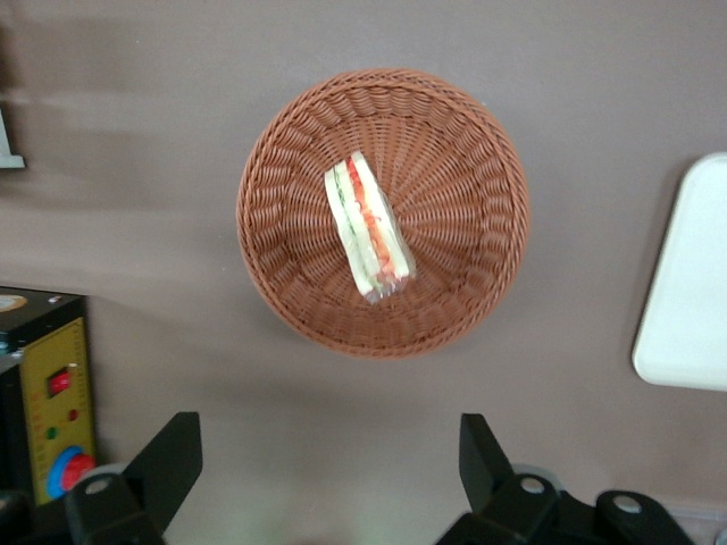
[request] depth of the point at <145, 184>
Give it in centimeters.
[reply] 49.7 centimeters
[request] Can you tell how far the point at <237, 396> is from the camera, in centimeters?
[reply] 56.7 centimeters
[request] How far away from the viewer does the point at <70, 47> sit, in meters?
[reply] 0.461 meters
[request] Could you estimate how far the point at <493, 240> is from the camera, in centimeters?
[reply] 46.7 centimeters
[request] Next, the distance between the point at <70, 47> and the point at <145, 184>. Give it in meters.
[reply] 0.154 meters
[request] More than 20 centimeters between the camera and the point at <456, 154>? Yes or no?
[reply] yes
